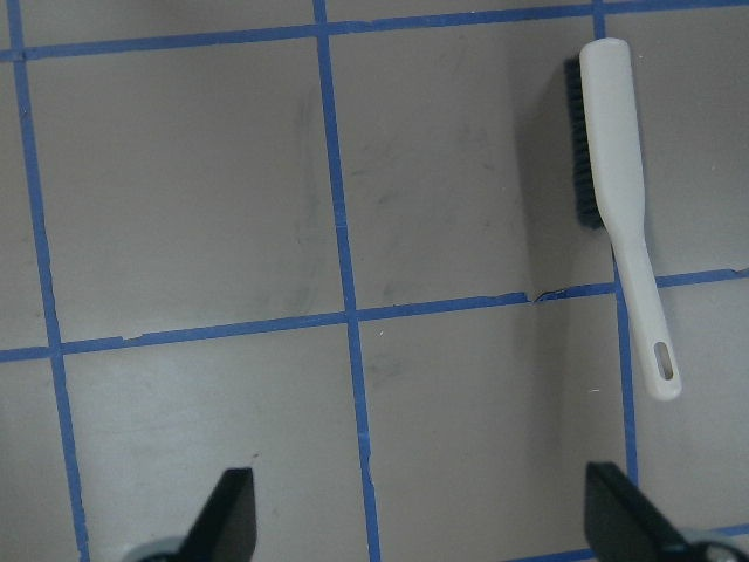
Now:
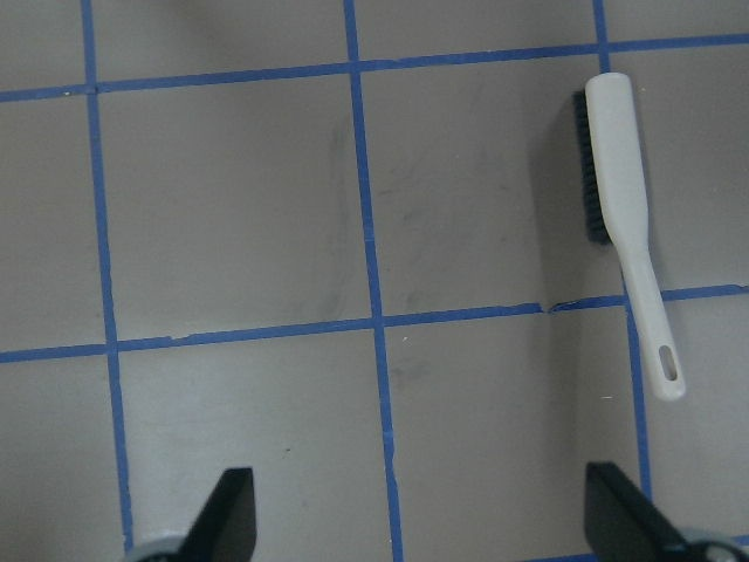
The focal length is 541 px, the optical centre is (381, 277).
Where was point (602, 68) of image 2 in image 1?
[596, 32]
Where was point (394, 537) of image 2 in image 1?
[373, 542]
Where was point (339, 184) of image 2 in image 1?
[307, 164]
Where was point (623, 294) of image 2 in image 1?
[614, 281]
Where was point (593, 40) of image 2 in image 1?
[588, 1]
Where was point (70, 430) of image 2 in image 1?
[14, 440]
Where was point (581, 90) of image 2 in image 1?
[574, 58]
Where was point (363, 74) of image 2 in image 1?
[331, 38]
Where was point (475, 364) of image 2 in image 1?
[457, 359]
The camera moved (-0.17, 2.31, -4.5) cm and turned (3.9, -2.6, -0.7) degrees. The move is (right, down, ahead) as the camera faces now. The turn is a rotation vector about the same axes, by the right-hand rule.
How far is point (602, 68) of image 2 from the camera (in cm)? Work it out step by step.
Same point in image 1: (596, 32)
Lens distortion: small
Without the rotation = (596, 32) rotated by (-3.9, 2.6, 0.7) degrees = (621, 74)
Shift in x = 621 - 602 = 19 px
Pixels from centre = 621 - 381 = 240 px
Depth = (focal length · move right - pixels from centre · move ahead) / shift = (541 · (-0.17) - 240 · (-4.5)) / 19 = (-91.97 - (-1080)) / 19 = 988.03 / 19 = 52.0 cm
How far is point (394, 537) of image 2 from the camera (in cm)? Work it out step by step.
Same point in image 1: (373, 542)
Lens distortion: small
Without the rotation = (373, 542) rotated by (-3.9, 2.6, 0.7) degrees = (394, 589)
Shift in y = 589 - 537 = 52 px
Pixels from centre = 589 - 277 = 312 px
Depth = (focal length · move down - pixels from centre · move ahead) / shift = (541 · 2.31 - 312 · (-4.5)) / 52 = (1249.71 - (-1404)) / 52 = 2653.71 / 52 = 51.0 cm
